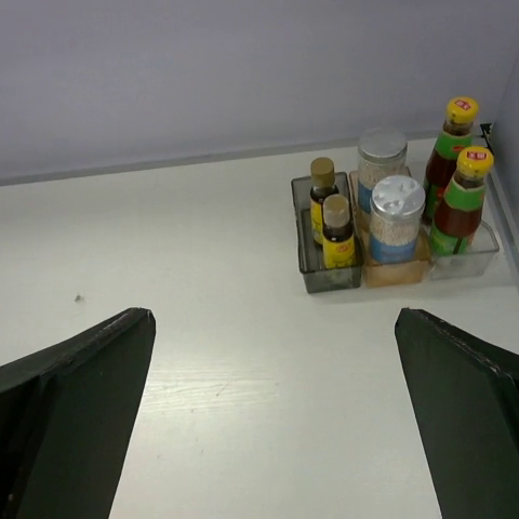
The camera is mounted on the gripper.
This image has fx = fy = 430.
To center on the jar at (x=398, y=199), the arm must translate right.
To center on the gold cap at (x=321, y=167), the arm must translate right.
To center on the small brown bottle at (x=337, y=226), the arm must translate right.
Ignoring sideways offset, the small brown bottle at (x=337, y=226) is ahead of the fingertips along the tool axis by 26 centimeters.
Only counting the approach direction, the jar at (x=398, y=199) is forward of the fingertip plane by 27 centimeters.
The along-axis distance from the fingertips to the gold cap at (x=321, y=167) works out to 32 centimeters.
